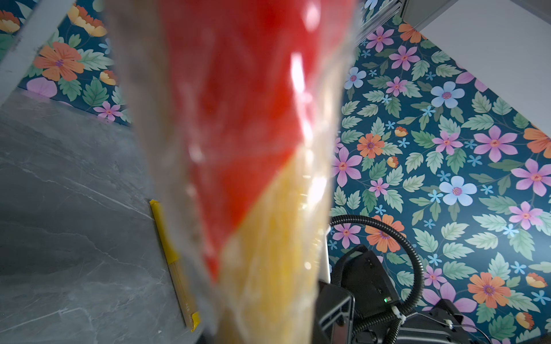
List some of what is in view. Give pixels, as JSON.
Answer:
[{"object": "held bag", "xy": [238, 149]}]

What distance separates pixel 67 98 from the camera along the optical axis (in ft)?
1.459

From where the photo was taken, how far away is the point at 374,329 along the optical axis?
8.0 centimetres

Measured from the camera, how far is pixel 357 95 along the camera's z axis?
29.48 inches

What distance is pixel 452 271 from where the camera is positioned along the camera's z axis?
0.579m

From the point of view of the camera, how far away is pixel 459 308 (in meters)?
0.562

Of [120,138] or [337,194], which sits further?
[337,194]

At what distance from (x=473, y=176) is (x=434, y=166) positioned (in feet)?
0.307

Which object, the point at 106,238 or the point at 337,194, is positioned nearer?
the point at 106,238

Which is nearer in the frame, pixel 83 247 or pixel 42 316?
pixel 42 316

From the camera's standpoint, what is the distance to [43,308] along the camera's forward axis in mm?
247

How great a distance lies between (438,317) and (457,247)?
0.419m

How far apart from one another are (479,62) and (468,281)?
0.647 metres

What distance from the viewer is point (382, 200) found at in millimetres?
673

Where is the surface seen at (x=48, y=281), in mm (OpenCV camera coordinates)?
(-297, 139, 263)

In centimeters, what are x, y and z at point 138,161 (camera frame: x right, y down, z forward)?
(-33.7, -3.1, 51.7)

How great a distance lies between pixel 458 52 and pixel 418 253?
64.8 centimetres

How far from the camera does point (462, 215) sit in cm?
58.3
